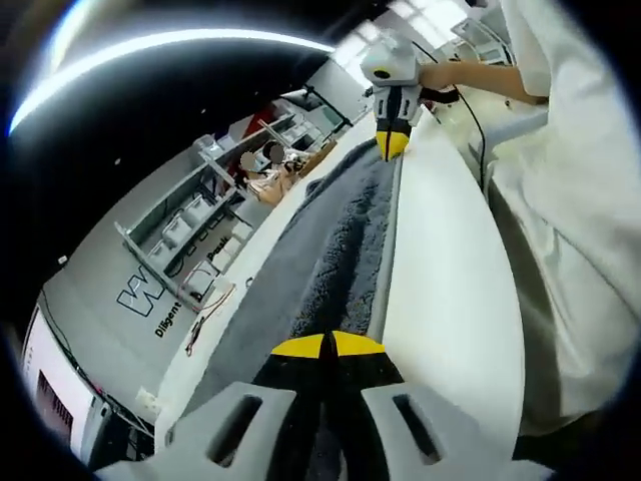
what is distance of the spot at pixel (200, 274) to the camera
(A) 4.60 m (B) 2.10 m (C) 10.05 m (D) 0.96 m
B
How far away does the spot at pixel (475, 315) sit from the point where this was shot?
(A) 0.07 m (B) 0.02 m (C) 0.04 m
A
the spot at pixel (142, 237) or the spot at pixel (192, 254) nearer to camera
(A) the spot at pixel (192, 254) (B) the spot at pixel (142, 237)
B
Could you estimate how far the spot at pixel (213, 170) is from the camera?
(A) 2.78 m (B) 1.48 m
A
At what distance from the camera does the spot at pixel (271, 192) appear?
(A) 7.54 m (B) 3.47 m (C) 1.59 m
C
